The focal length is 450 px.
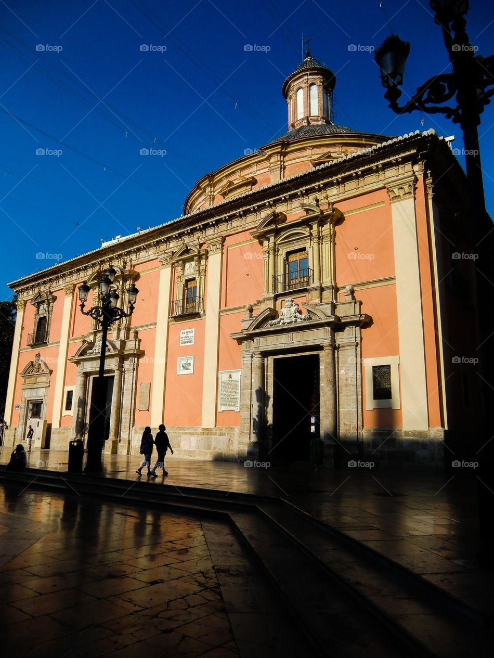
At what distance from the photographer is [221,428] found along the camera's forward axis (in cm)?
1514

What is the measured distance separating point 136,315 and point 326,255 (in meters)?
8.91

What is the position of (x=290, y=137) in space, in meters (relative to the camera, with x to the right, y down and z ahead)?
(1.92, -8.37, 19.81)

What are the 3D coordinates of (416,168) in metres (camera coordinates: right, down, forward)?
(4.86, -4.59, 13.00)

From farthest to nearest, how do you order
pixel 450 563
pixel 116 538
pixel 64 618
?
pixel 116 538 → pixel 450 563 → pixel 64 618

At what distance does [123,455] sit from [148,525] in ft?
38.5

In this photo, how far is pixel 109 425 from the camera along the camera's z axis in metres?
18.1

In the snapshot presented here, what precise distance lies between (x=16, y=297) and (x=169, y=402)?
15667mm

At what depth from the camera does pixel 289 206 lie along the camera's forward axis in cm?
1551

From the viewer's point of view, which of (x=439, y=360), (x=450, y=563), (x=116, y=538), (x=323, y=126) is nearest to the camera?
(x=450, y=563)

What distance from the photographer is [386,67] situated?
431 cm

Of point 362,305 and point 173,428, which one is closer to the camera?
point 362,305

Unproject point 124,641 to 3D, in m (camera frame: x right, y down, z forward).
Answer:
(-0.69, 1.75, 2.54)

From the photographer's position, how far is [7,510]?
6720mm

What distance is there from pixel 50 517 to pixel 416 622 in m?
5.32

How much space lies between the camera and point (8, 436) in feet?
73.7

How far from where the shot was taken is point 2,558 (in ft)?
13.4

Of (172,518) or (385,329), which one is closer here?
(172,518)

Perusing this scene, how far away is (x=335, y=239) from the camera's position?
46.8ft

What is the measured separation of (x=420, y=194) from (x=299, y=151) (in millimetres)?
6862

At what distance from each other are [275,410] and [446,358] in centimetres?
524

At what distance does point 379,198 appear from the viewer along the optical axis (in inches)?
539

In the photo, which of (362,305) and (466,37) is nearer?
(466,37)
